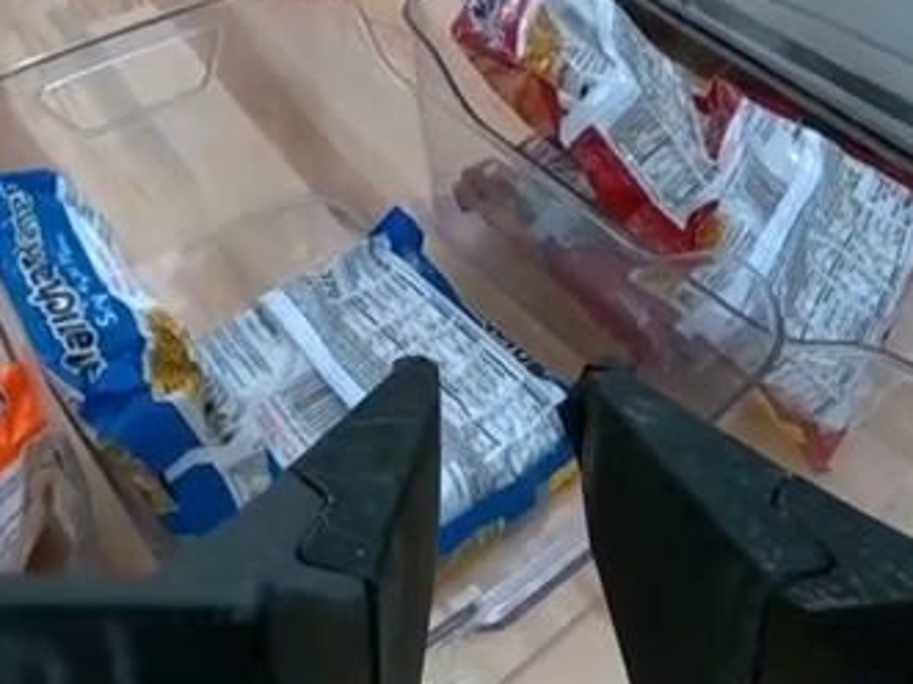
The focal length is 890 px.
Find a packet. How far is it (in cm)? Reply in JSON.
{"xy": [106, 337], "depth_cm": 22.9}
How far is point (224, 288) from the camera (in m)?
0.384
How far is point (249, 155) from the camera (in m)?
0.447
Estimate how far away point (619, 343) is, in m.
0.349
